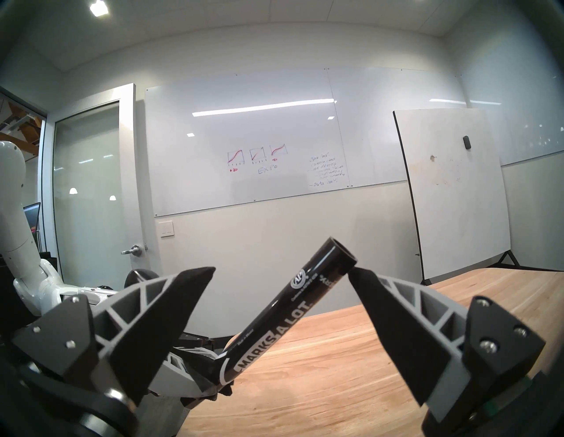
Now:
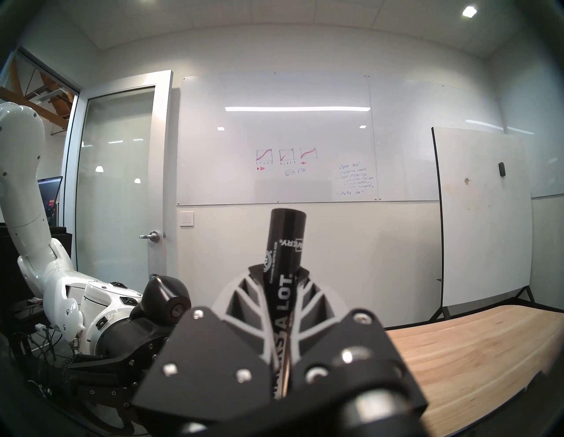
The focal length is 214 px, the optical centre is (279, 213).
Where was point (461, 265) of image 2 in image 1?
[436, 238]
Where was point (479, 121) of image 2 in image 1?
[442, 99]
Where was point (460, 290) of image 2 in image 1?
[437, 261]
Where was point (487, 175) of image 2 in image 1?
[452, 150]
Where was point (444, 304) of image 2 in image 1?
[426, 277]
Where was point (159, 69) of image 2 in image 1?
[121, 83]
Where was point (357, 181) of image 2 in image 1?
[328, 171]
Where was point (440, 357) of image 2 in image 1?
hidden
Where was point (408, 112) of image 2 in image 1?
[370, 99]
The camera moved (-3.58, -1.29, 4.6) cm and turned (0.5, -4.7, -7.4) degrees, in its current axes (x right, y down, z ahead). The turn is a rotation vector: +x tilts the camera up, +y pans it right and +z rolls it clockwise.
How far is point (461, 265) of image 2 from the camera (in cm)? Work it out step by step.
Match in image 1: (436, 238)
Lens distortion: too large to triangulate
Depth ≈ 153.3 cm
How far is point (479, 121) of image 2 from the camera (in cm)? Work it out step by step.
Match in image 1: (442, 99)
Lens distortion: too large to triangulate
Depth ≈ 188.0 cm
